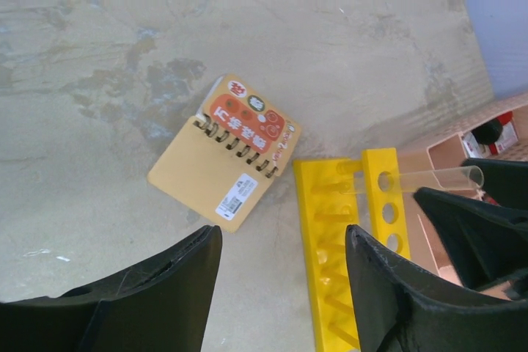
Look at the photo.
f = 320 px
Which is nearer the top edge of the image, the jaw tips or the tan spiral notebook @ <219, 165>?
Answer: The tan spiral notebook @ <219, 165>
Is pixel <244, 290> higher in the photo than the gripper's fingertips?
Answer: No
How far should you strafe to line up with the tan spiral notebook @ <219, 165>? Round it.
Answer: Left: 3 inches
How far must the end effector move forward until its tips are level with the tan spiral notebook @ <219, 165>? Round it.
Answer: Approximately 6 inches
